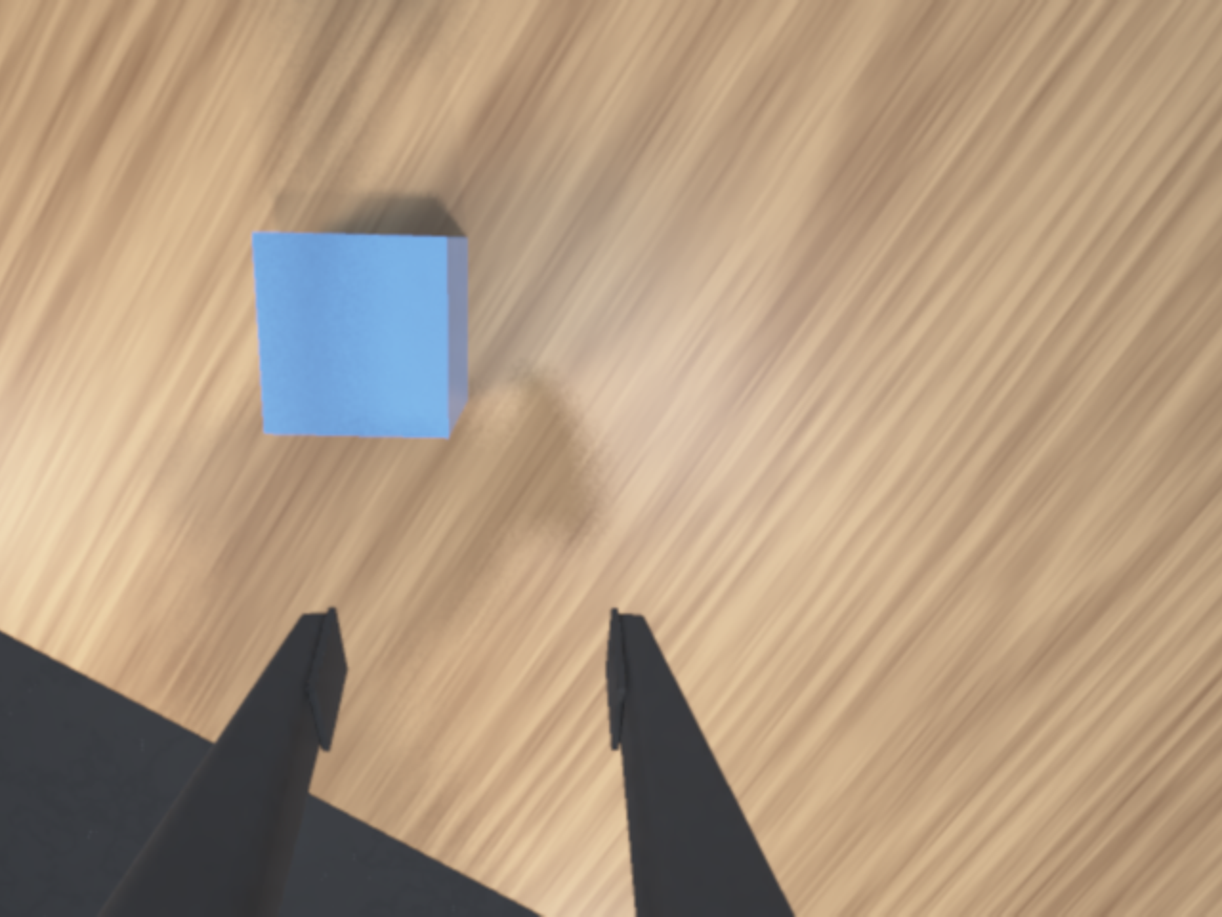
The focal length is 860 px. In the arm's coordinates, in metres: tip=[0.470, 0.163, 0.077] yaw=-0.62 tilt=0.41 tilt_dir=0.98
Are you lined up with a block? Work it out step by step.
Block: pixel (361, 333)
Spot straight below the gripper: (507, 467)
Error right in the image ≈ -0.032 m
Error up in the image ≈ 0.045 m
Image right, in the arm's axes = (cos(yaw), sin(yaw)) = (cos(-0.62), sin(-0.62)) = (0.814, -0.581)
Image up, in the arm's axes = (-sin(yaw), cos(yaw)) = (0.581, 0.814)
Move = error right × image right + error up × image up = -0.032 × (0.814, -0.581) + 0.045 × (0.581, 0.814) = (0.000, 0.055) m
New position = tip + move = (0.470, 0.163) + (0.000, 0.055) = (0.470, 0.218) m
Distance to move = √(0.000² + 0.055²) = 0.055 m
Lined up (within 0.02 m)? 0.055 ≥ 0.02, so no
